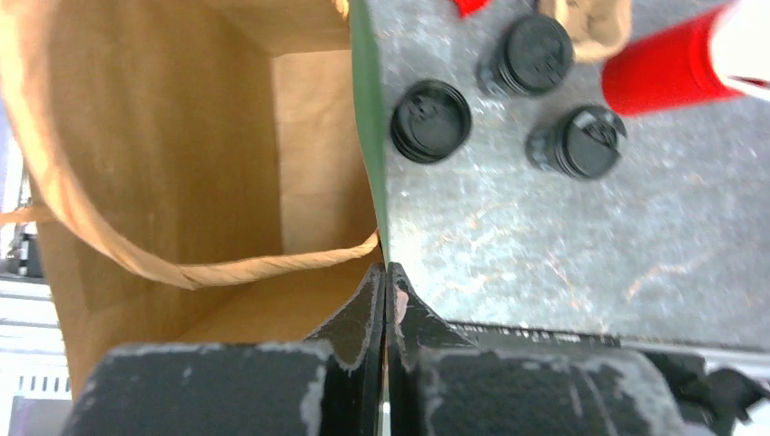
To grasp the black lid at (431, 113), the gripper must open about 3.9in.
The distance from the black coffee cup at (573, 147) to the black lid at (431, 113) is 6.6in.
